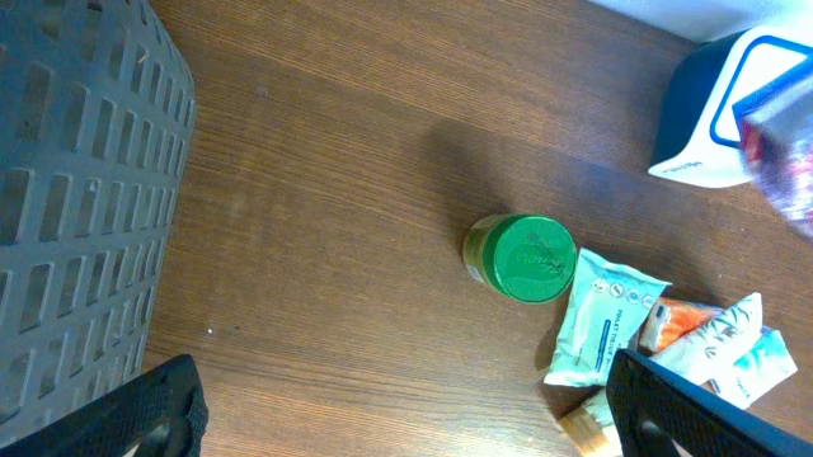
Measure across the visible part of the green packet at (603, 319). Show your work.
Actual size ≈ 12.3 cm
Opposite edges: (576, 387), (625, 265)
Size in the image = sqrt((625 - 576)^2 + (387 - 265)^2) = 131 px
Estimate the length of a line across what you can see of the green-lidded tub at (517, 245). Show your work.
Actual size ≈ 6.3 cm
Opposite edges: (519, 215), (519, 300)
Size in the image = 300 - 215 = 85 px
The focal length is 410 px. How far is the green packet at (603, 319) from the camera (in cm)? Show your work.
Distance from the camera = focal length * actual size / size in the image = 410 * 12.3 / 131 = 38.5 cm
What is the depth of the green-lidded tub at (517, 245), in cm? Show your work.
Distance from the camera = focal length * actual size / size in the image = 410 * 6.3 / 85 = 30.4 cm
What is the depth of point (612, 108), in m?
0.402
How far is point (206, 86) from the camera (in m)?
0.345
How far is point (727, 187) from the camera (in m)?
0.424
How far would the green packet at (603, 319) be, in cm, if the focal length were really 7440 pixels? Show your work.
Distance from the camera = focal length * actual size / size in the image = 7440 * 12.3 / 131 = 698.6 cm
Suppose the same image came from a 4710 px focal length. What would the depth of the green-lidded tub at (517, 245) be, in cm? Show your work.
Distance from the camera = focal length * actual size / size in the image = 4710 * 6.3 / 85 = 349.1 cm
